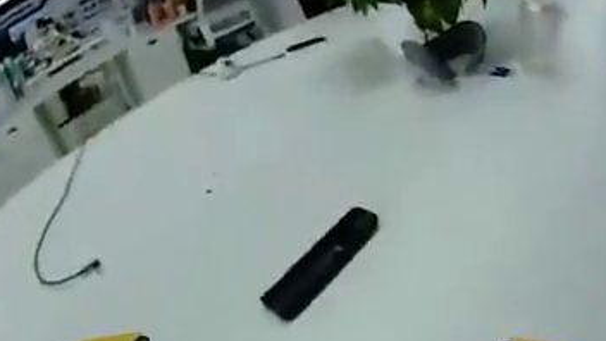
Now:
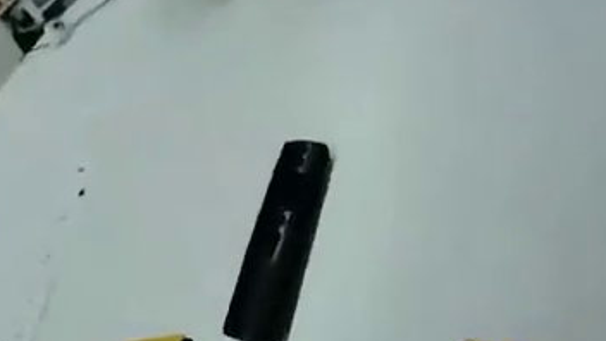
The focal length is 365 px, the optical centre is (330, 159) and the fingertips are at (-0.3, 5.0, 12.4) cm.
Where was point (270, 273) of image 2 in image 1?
[313, 276]
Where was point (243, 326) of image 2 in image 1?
[277, 300]
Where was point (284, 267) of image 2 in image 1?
[320, 276]
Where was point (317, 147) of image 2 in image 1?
[372, 215]
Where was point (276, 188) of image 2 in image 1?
[336, 230]
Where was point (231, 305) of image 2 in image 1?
[276, 284]
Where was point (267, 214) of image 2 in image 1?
[324, 243]
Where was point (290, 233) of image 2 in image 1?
[335, 258]
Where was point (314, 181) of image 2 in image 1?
[363, 234]
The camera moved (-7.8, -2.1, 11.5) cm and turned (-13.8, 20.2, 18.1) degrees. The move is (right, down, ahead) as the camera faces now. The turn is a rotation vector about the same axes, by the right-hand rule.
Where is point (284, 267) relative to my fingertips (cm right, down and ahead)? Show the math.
In image 1: (320, 276)
Lens distortion: small
Without the rotation = (320, 276) rotated by (13.8, -20.2, -18.1) degrees = (214, 207)
Disparity in x = 214 - 284 = -70 px
Pixels from centre = 214 - 330 = -116 px
Depth = (focal length · move right - pixels from centre · move ahead) / disparity = (365 · (-7.8) - (-116) · 11.5) / (-70) = (-2847 - (-1334)) / (-70) = -1513 / (-70) = 21.6 cm
Right of the camera ≈ -2.8 cm
Down from the camera ≈ 6.7 cm
From the fingertips = (right, down, depth) - fingertips = (-2.8, 6.7, 21.6) - (-0.3, 5.0, 12.4) = (-2.5, 1.7, 9.2) cm
Between the fingers? no
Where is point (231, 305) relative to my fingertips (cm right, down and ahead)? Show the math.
In image 1: (276, 284)
Lens distortion: large, but it has little effect on this depth
Without the rotation = (276, 284) rotated by (13.8, -20.2, -18.1) degrees = (172, 231)
Disparity in y = 231 - 305 = -74 px
Pixels from centre = 231 - 159 = 72 px
Depth = (focal length · move down - pixels from centre · move ahead) / disparity = (365 · (-2.1) - 72 · 11.5) / (-74) = (-766.5 - 828) / (-74) = -1594.5 / (-74) = 21.5 cm
Right of the camera ≈ -6.3 cm
Down from the camera ≈ 9.4 cm
From the fingertips = (right, down, depth) - fingertips = (-6.3, 9.4, 21.5) - (-0.3, 5.0, 12.4) = (-6.0, 4.4, 9.1) cm
Between the fingers? no
